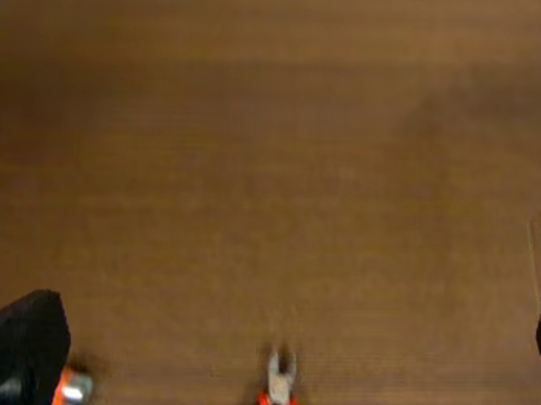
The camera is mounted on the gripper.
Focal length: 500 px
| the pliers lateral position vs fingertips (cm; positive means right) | -1.5 |
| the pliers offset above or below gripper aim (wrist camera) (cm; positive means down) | 19.5 |
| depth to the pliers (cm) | 30.4 |
